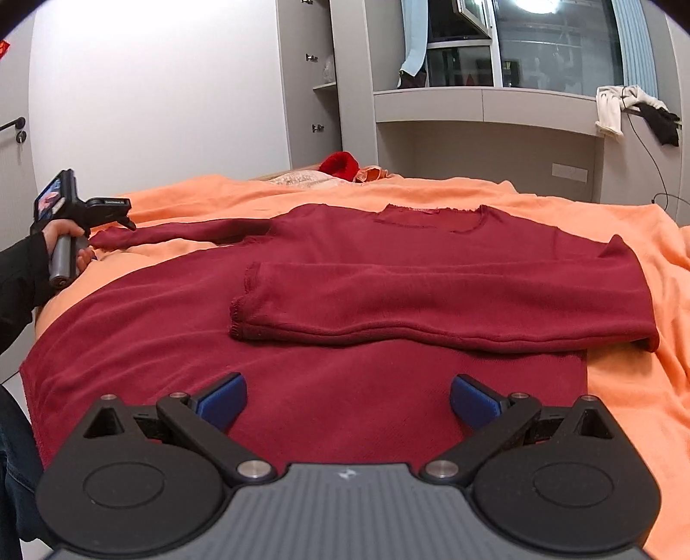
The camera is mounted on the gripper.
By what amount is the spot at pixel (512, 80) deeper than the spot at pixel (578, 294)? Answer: around 1.59 m
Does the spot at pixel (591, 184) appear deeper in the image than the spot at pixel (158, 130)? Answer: yes
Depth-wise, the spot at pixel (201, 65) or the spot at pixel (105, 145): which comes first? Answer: the spot at pixel (105, 145)
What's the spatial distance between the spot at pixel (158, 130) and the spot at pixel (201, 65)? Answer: around 0.49 m
